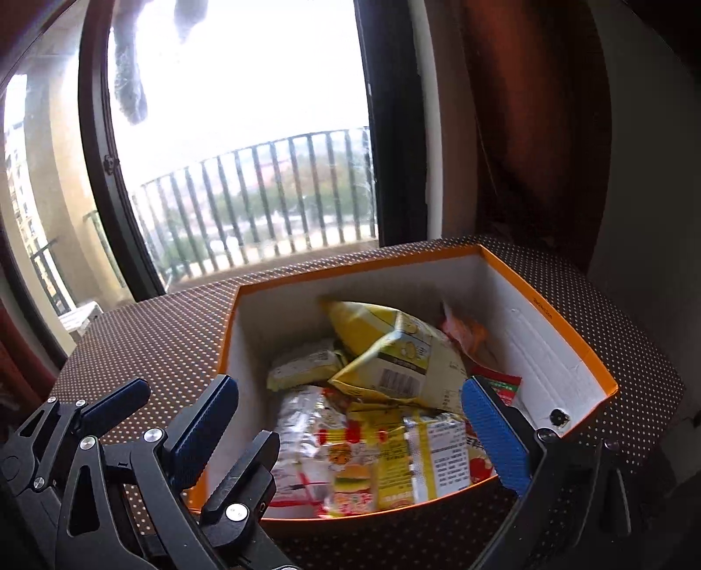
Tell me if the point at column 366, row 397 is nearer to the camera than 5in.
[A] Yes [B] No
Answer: B
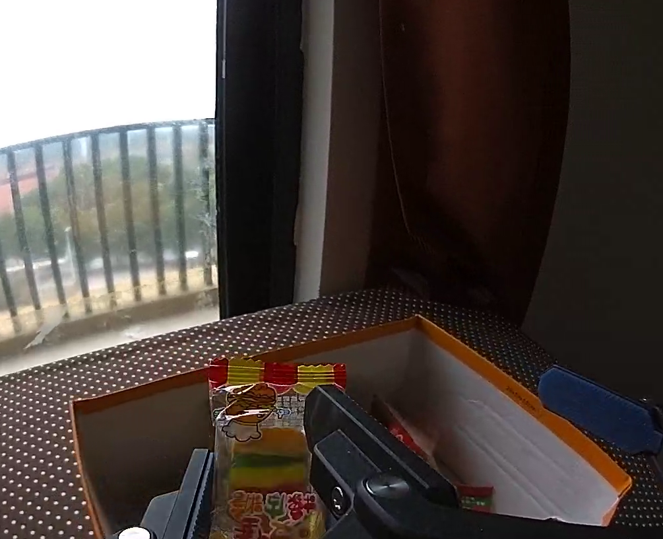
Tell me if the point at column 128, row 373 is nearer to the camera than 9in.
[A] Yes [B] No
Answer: B
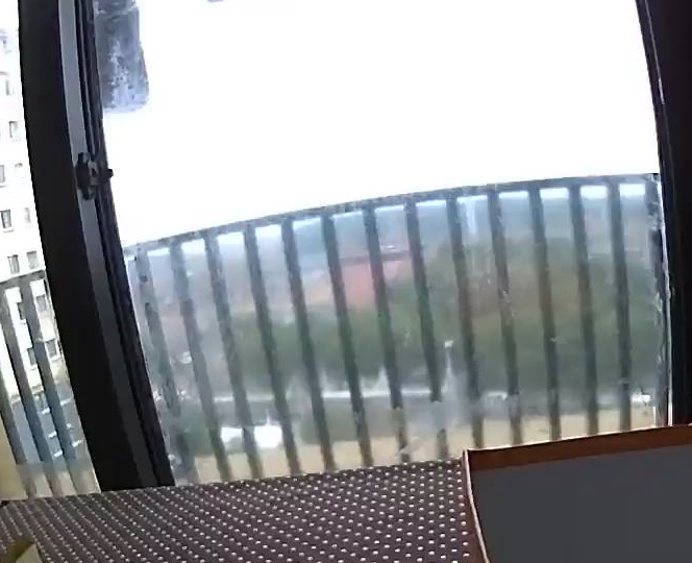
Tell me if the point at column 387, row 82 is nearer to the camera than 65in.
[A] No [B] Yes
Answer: B
